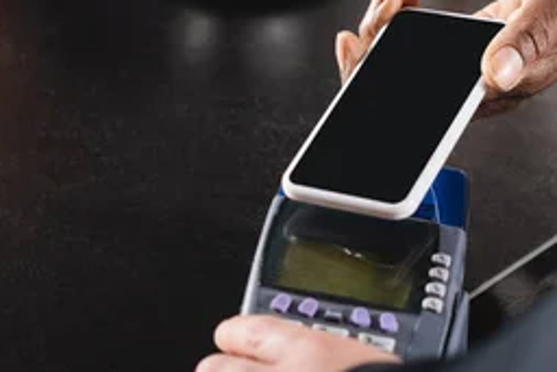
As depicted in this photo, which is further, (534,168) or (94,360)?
(534,168)

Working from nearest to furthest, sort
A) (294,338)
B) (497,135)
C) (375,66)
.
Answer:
1. (294,338)
2. (375,66)
3. (497,135)

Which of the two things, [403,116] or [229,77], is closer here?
[403,116]

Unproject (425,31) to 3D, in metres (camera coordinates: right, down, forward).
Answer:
(0.09, -0.09, 0.92)

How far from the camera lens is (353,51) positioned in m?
1.01

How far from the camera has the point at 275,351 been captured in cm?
73

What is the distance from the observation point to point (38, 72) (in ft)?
3.60

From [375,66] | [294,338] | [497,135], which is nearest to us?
[294,338]

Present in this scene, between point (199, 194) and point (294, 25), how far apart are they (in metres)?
0.25

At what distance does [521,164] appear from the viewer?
3.40 feet

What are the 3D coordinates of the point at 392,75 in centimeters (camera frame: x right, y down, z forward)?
(6, -6, 88)

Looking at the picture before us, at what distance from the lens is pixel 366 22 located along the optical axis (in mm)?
1021

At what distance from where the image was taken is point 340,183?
780mm

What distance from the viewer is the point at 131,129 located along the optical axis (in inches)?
40.9

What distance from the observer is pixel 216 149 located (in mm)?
1025

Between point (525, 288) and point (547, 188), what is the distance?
10cm

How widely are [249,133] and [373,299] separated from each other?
0.98 feet

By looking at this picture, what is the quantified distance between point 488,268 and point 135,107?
0.28 m

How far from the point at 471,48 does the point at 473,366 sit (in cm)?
36

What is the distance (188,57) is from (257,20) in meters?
0.08

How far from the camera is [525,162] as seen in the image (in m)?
1.04

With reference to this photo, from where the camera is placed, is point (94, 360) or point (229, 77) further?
point (229, 77)

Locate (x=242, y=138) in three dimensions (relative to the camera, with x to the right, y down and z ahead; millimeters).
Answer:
(-24, -32, 1039)
